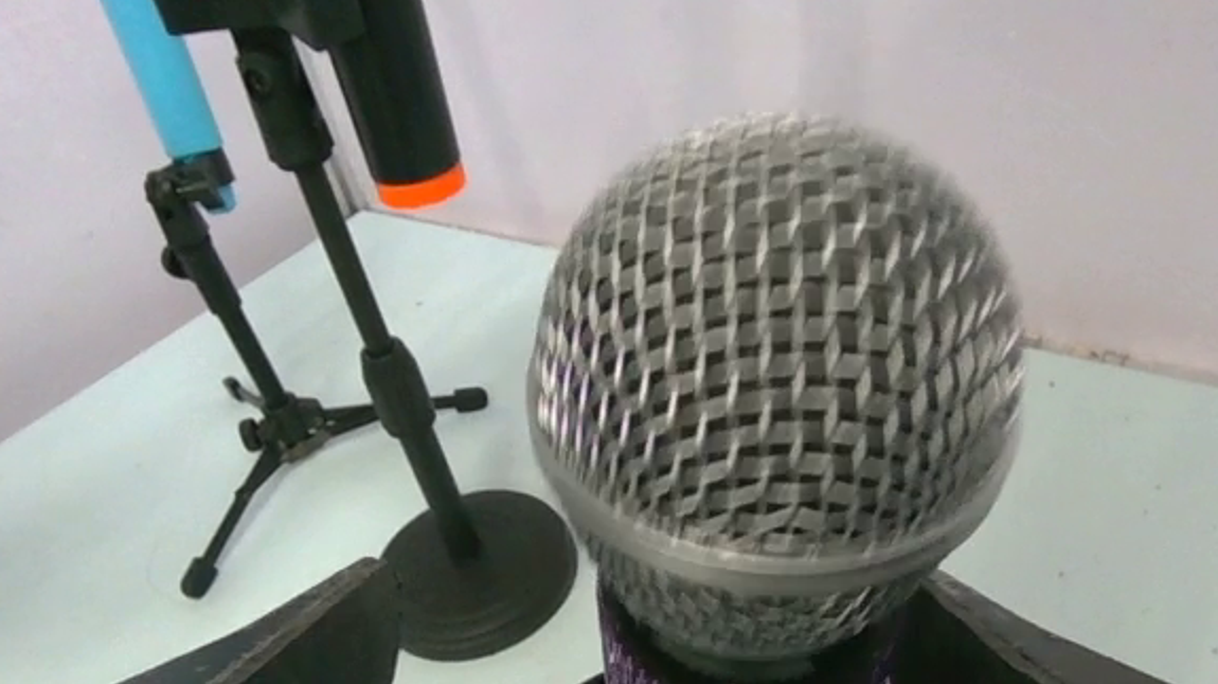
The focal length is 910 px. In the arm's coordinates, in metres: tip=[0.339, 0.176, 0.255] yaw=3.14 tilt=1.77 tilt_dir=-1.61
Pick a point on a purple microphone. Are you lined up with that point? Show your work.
Purple microphone: pixel (774, 492)
Where the gripper would land if lowered straight down: below the picture
Offset right in the picture ≈ 0.022 m
Offset up in the picture ≈ -0.042 m (as if seen from straight overhead; perspective puts the point's pixel above the landing spot)
Picture right, in the arm's axes = (cos(yaw), sin(yaw)) = (cos(3.14), sin(3.14)) = (-1.000, 0.002)
Picture up, in the arm's axes = (-sin(yaw), cos(yaw)) = (-0.002, -1.000)
Move = offset right × picture right + offset up × picture up = 0.022 × (-1.000, 0.002) + (-0.042) × (-0.002, -1.000) = (-0.022, 0.042) m
Target = tip + move = (0.339, 0.176) + (-0.022, 0.042) = (0.317, 0.218) m
Distance to move = √((-0.022)² + 0.042²) = 0.047 m
Lined up (within 0.02 m)? 0.047 ≥ 0.02, so no
